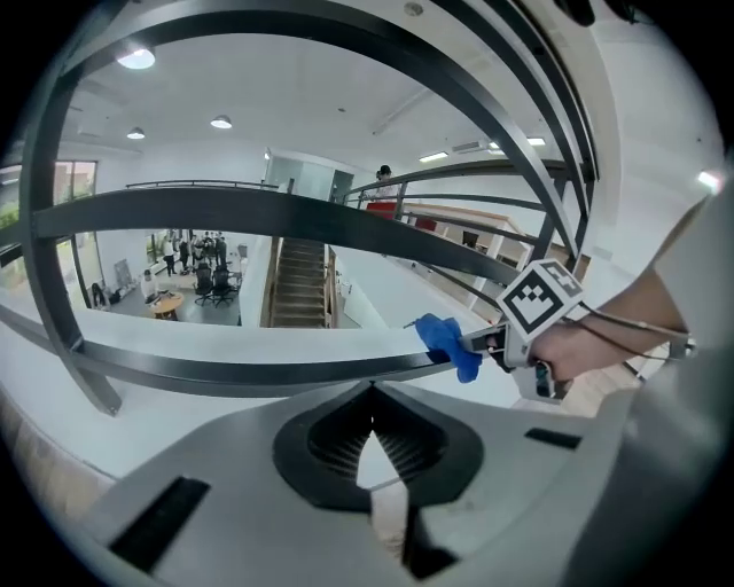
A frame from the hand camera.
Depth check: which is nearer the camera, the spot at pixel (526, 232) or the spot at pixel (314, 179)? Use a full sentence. In this photo, of the spot at pixel (526, 232) and the spot at pixel (314, 179), the one closer to the camera is the spot at pixel (526, 232).
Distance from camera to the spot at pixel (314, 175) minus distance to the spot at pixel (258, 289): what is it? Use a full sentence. The depth gap between the spot at pixel (258, 289) and the farther spot at pixel (314, 175) is 11.6 feet.
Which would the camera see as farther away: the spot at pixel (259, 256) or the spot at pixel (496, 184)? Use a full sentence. From the camera's viewpoint, the farther of the spot at pixel (259, 256) and the spot at pixel (496, 184) is the spot at pixel (496, 184).
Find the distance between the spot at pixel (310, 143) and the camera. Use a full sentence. The depth at the spot at pixel (310, 143) is 14.0 feet.
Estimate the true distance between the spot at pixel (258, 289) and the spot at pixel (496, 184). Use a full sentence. The segment joining the spot at pixel (258, 289) and the spot at pixel (496, 184) has a length of 20.8 feet.
